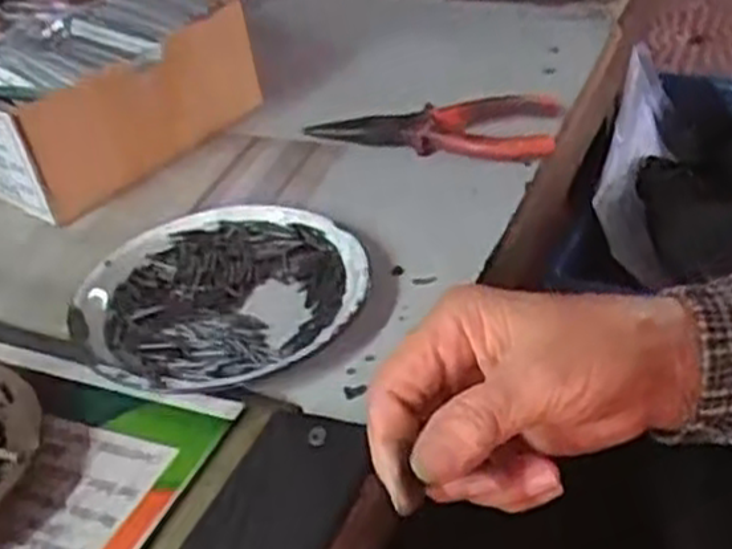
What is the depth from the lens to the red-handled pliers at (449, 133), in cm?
58.3
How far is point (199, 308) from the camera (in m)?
0.47
